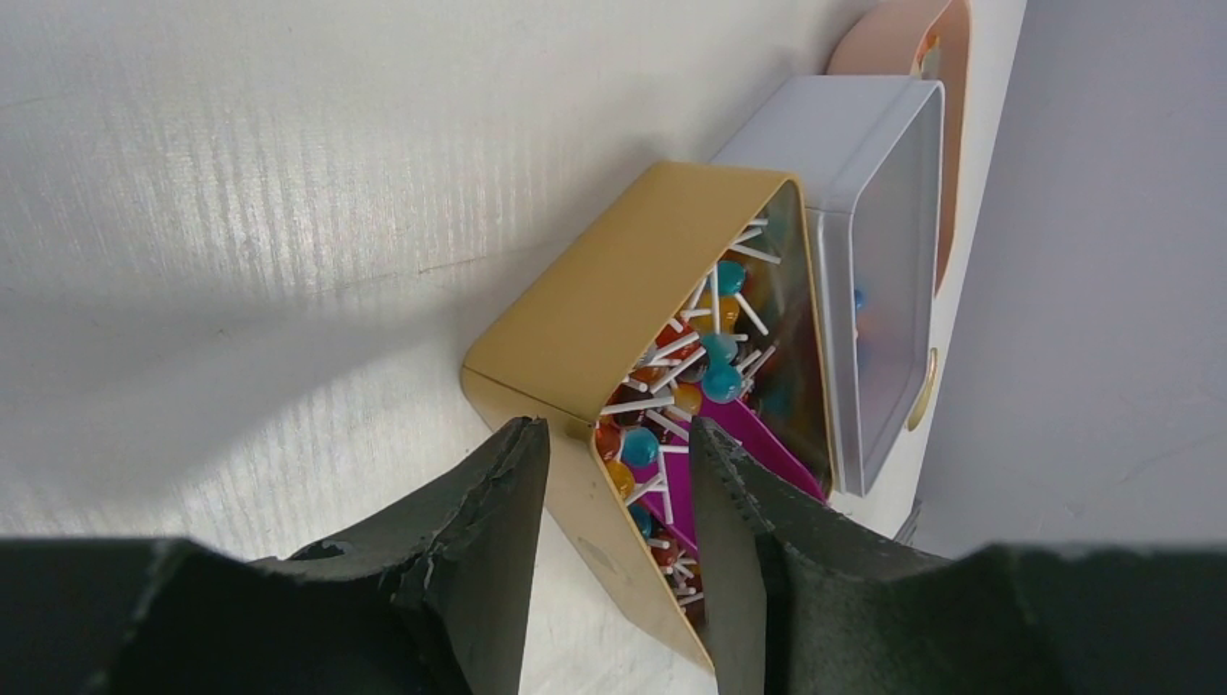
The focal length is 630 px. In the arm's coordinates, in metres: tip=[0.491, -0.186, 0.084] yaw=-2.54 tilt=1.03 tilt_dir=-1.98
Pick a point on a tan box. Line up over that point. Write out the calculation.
Tan box: at (556, 354)
Where the gripper would land: (488, 384)
Error right in the image: about 0.007 m
Error up in the image: about 0.011 m
Image right, in the arm's axes = (cos(yaw), sin(yaw)) = (cos(-2.54), sin(-2.54)) = (-0.824, -0.566)
Image up, in the arm's axes = (-sin(yaw), cos(yaw)) = (0.566, -0.824)
Move = error right * image right + error up * image up = 0.007 * (-0.824, -0.566) + 0.011 * (0.566, -0.824) = (0.000, -0.013) m
Target = tip + move = (0.491, -0.186) + (0.000, -0.013) = (0.491, -0.199) m
Distance to move = sqrt(0.000^2 + (-0.013)^2) = 0.013 m
Lined up to begin with (within 0.02 m)? 0.013 < 0.02, so yes
